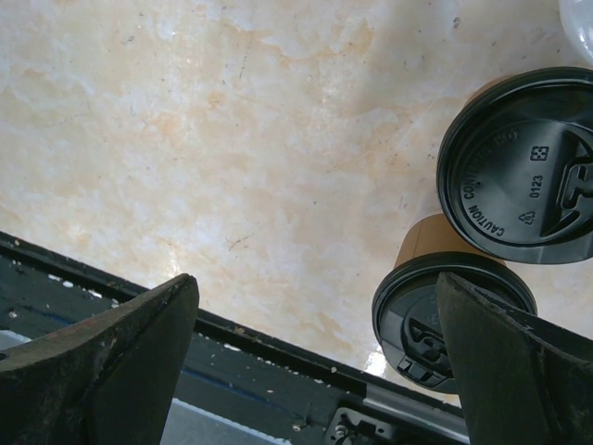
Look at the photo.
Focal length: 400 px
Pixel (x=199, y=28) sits 27.5 cm from the camera.
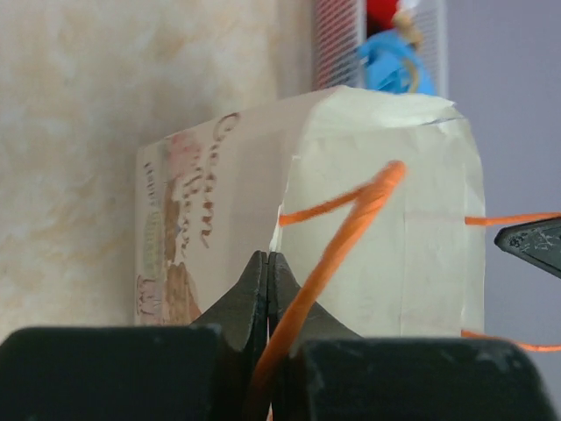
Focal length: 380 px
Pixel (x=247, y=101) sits 46.9 cm from the camera.
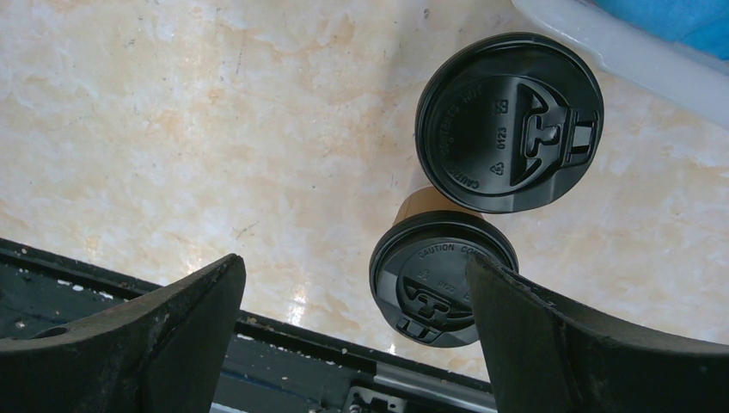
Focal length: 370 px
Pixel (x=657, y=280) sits 30.7 cm from the camera.
